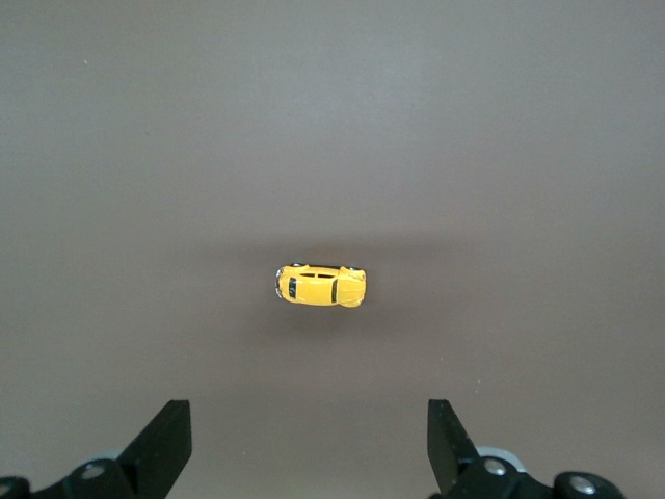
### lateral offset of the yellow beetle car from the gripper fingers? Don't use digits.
two centimetres left

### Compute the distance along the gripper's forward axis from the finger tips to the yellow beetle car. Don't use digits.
thirty-one centimetres

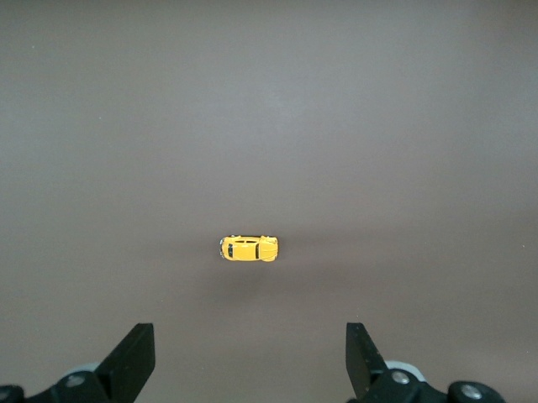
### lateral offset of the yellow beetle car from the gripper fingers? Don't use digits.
four centimetres left

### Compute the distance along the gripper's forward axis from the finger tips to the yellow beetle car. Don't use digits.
forty-three centimetres

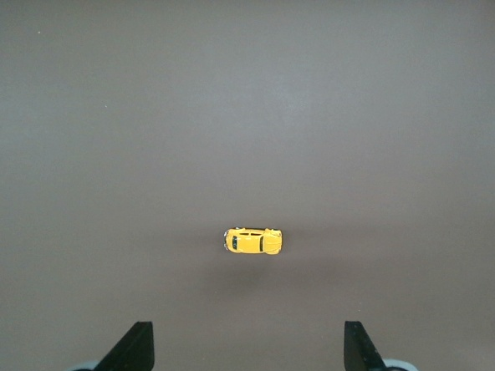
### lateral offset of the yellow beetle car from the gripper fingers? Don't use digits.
five centimetres left

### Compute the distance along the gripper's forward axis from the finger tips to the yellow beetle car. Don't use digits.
forty-three centimetres

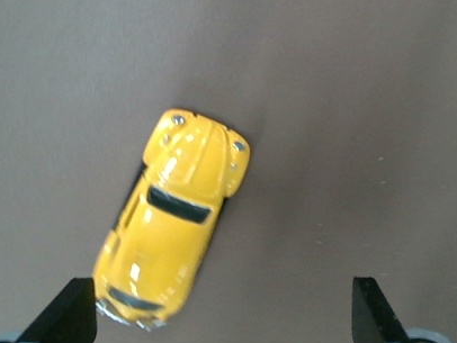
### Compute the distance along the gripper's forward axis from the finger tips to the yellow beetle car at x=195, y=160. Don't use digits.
four centimetres

